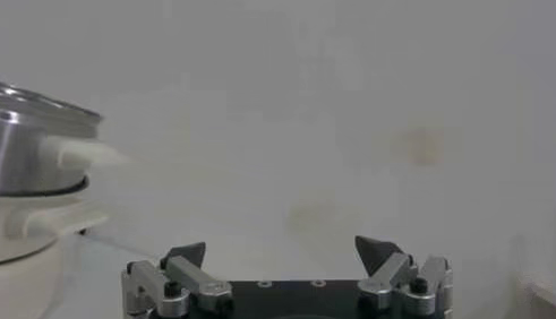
Input: The surface at x=496, y=194 and the surface at x=280, y=287: which of them is farther from the lens? Format: JSON
Output: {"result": "surface at x=496, y=194"}
Input: Quick one: depth of the surface at x=503, y=248? Use cm. Format: JSON
Output: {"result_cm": 63.5}
Input: So how far is the surface at x=496, y=194 from the surface at x=503, y=248? Use cm. Format: JSON
Output: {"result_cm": 9.3}
Input: Measure the straight-line distance from the surface at x=280, y=287 to the surface at x=272, y=173. Use cm. Format: JSON
Output: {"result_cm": 46.9}
